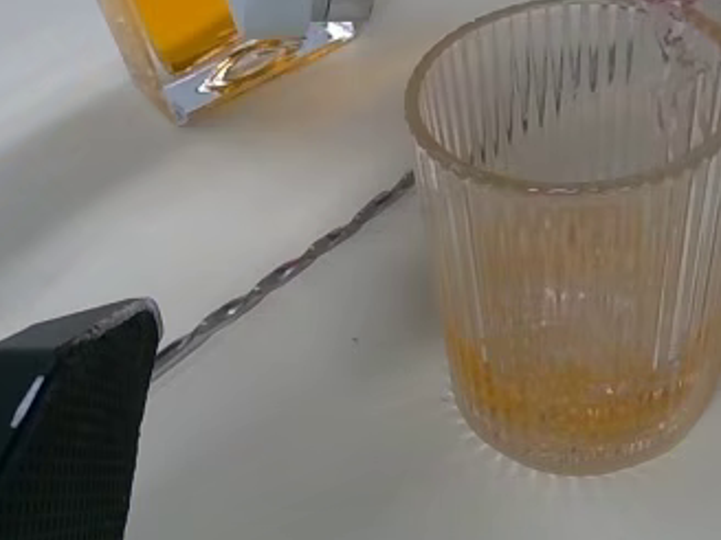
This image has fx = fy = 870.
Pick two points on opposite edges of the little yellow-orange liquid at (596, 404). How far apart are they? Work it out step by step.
Actual span ~ 5.9 cm
Endpoints: (457, 399), (696, 409)
Span in pixels = sqrt((696 - 457)**2 + (409 - 399)**2) = 239 px
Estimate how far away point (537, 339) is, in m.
0.183
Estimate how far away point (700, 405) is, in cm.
21.7
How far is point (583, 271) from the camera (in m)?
0.166
